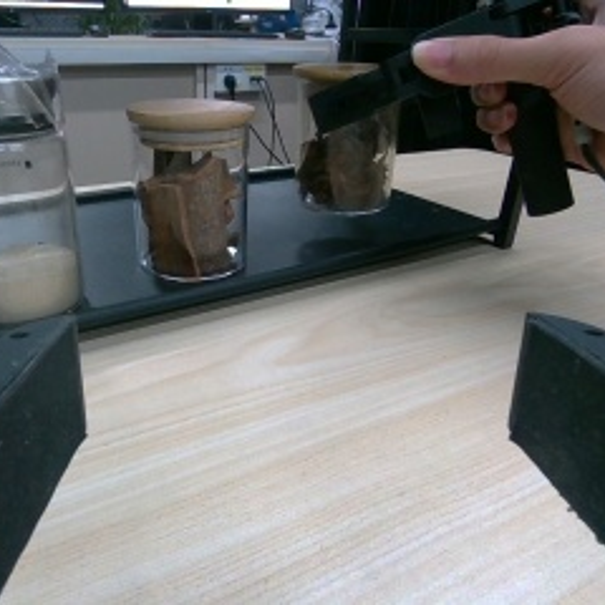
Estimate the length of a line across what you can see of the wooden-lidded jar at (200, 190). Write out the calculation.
Actual size ≈ 5.8 cm
Endpoints: (137, 190), (245, 190)
Size in pixels = 245 - 137 = 108 px
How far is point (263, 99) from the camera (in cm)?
175.3
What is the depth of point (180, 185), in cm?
27.8
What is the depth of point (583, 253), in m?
0.39
